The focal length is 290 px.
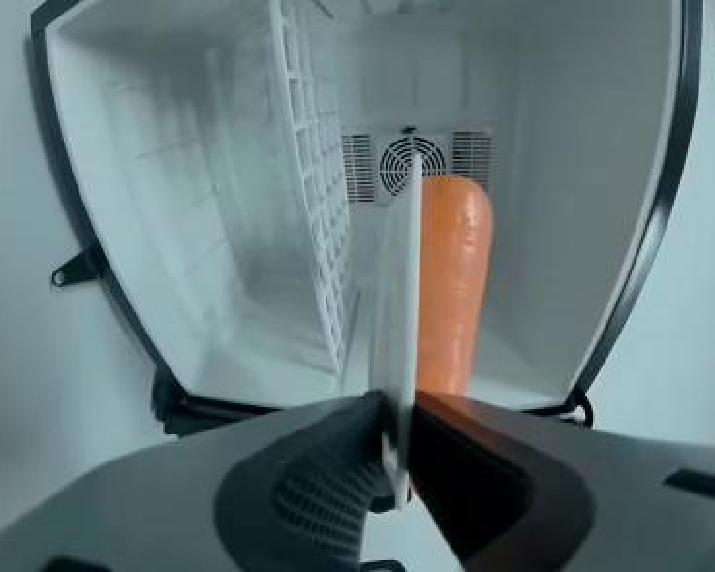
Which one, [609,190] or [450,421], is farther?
[609,190]

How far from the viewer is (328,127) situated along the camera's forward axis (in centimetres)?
26.9

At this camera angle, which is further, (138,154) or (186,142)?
(186,142)

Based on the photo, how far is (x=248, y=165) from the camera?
35.3cm

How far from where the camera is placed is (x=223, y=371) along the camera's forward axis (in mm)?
335

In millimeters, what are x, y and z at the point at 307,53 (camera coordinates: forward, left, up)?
(193, 46, 186)

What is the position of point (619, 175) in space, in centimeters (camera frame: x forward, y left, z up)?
(14.6, -17.9, 7.2)

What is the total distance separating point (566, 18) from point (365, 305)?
38.4cm

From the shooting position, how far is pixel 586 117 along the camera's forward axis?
166 mm

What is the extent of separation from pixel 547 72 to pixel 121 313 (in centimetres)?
49.8

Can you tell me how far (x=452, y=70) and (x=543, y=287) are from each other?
26.2 cm

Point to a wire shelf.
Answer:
[305, 177]

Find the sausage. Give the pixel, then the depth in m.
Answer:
[448, 272], 0.122 m

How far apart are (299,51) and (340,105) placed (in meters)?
0.14

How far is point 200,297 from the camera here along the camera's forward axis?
13.12 inches

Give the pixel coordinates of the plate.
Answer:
[396,315]

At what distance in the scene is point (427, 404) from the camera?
0.10 meters

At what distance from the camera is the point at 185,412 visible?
0.31 metres

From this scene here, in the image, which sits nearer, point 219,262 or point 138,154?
point 138,154

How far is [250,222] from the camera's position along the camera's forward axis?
1.311 feet
